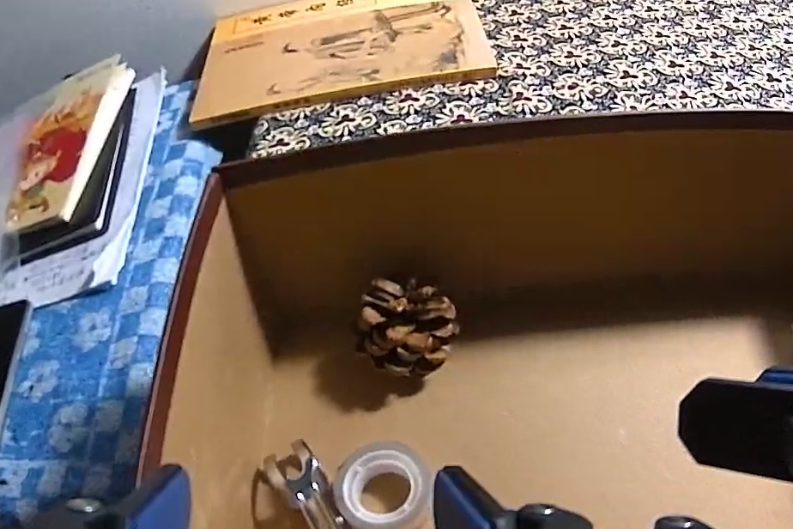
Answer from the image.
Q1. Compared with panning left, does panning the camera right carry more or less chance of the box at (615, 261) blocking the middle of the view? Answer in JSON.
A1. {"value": "more"}

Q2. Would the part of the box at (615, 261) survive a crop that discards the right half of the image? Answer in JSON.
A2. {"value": "no"}

